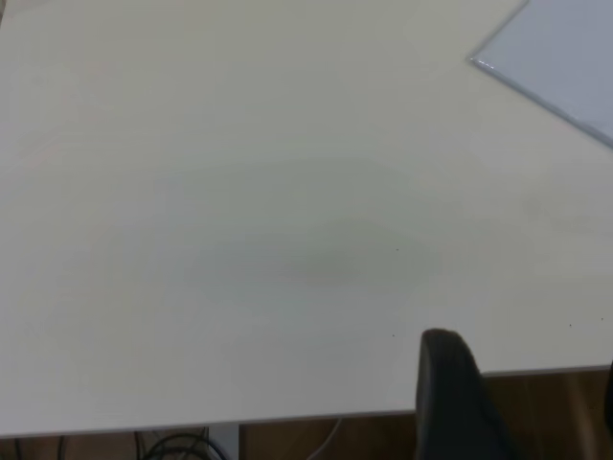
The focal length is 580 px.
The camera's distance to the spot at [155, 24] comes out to 611 millimeters.
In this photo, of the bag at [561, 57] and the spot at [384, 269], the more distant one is the bag at [561, 57].
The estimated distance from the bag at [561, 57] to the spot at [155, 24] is 407 millimeters.
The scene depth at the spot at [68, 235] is 515 millimeters.
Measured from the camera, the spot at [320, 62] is 582 millimeters away.
